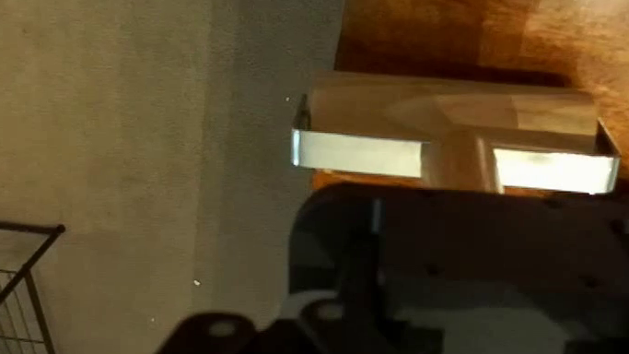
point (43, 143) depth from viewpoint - 1329 mm
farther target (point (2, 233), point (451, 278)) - point (2, 233)
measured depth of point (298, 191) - 1262 mm
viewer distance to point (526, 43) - 285 mm
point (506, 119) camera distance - 280 mm
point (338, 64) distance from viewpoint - 308 mm
